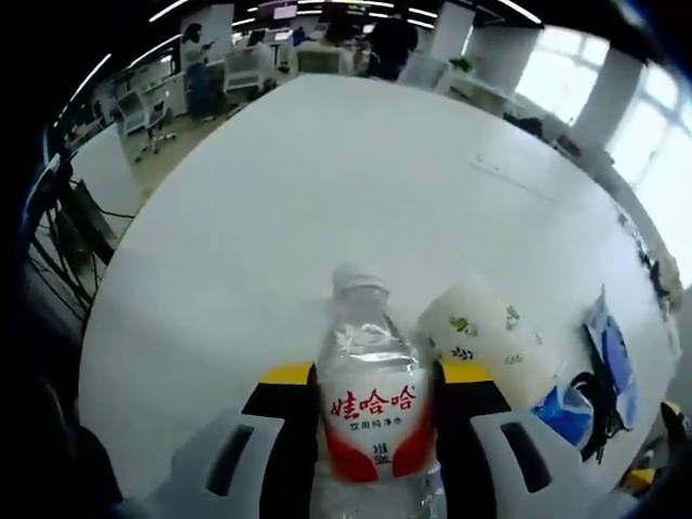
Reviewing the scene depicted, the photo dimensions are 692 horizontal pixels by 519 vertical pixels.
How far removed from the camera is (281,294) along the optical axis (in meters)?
0.156

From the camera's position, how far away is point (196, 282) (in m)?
0.146

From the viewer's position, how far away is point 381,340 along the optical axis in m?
0.091

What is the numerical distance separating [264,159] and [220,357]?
23.4 cm

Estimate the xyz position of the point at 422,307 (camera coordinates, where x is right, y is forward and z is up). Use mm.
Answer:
(40, 170, -31)

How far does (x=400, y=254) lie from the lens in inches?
7.66

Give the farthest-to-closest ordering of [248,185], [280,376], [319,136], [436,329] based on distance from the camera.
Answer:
[319,136] → [248,185] → [436,329] → [280,376]

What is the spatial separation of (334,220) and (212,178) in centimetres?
17.0

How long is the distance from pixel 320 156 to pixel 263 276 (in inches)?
7.06

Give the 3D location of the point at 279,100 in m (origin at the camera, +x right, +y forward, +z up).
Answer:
(-0.206, 0.396, 0.383)

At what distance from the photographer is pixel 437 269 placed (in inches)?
7.57

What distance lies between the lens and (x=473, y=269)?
0.656 feet

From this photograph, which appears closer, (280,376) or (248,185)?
(280,376)

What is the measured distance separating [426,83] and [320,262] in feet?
6.723

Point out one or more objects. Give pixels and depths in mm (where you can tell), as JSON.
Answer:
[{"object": "white paper cup", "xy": [488, 340], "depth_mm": 96}, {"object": "water bottle", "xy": [371, 407]}]

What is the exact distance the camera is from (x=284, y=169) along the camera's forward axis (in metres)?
0.238

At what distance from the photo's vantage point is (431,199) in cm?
24.7

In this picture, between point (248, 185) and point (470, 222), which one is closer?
point (248, 185)
